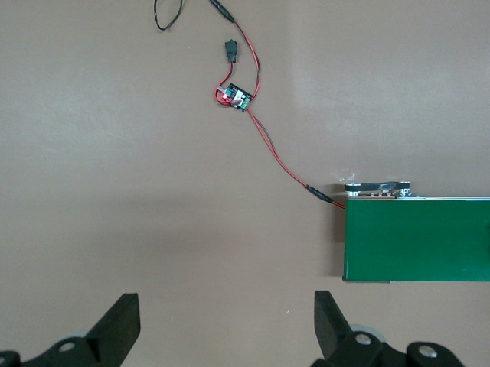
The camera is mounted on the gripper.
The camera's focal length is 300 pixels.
[request] Can you tell whether the small circuit board near (237, 95) is broader than 100 millimetres?
[reply] no
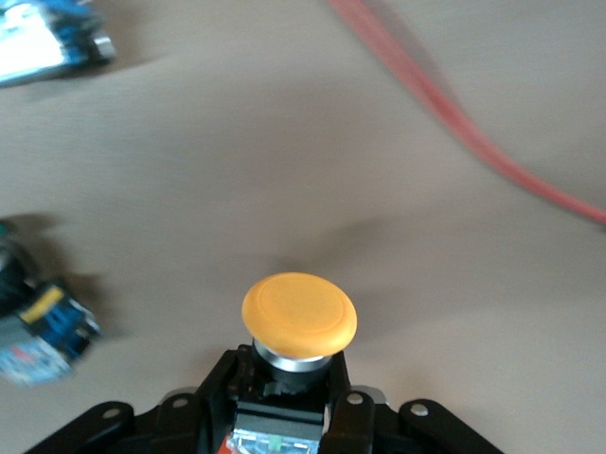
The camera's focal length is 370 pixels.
[request] Can you tell whether the orange-yellow-capped button near (295, 312) is broader than 86 millimetres?
[reply] no
